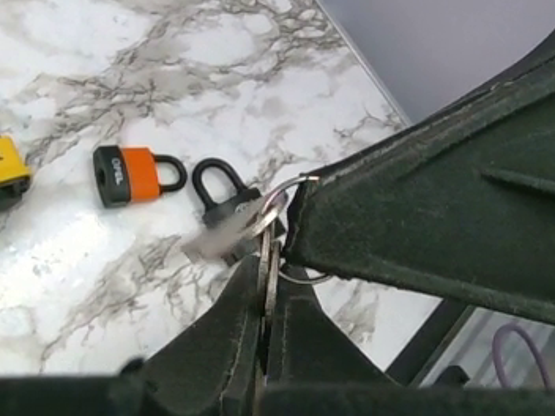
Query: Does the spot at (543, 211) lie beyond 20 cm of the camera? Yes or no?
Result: no
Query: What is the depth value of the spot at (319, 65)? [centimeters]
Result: 64 cm, roughly.
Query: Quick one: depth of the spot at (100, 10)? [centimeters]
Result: Close to 53 cm.
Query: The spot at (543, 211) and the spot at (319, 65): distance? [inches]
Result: That's roughly 22 in.
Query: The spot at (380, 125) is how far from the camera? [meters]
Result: Maybe 0.65 m.
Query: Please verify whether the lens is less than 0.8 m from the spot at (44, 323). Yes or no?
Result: yes
